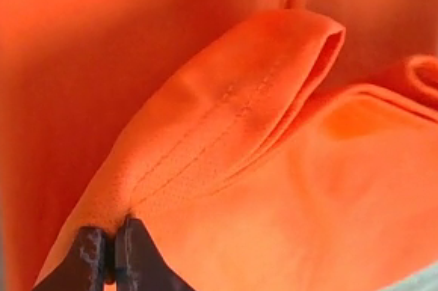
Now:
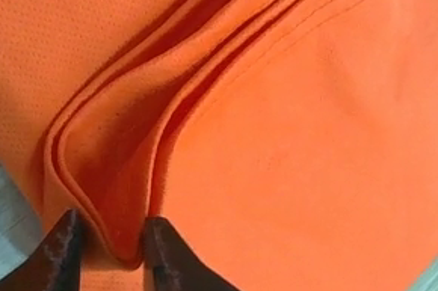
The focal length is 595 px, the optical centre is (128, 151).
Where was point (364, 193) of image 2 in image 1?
out of view
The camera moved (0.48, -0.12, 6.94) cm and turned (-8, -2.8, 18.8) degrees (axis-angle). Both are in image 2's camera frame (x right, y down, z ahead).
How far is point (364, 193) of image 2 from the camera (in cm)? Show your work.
In image 1: out of view, so can't triangulate
Depth by eye ≈ 22.2 cm
